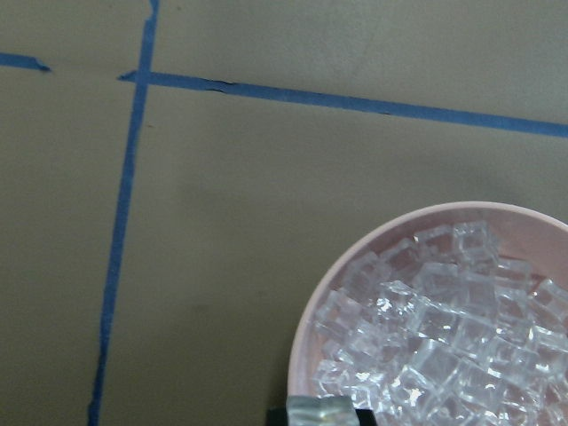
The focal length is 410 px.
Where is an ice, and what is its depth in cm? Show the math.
Position in the image: (306, 410)
Edge pixels: (287, 410), (354, 410)
Apparent size = 354 − 287 = 67 px
True size ≈ 2.3 cm
Depth = focal length × true size ÷ apparent size = 410 × 2.3 ÷ 67 = 14.1 cm
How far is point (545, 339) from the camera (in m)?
0.254
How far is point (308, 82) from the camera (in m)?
0.322
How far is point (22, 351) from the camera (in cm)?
31.9
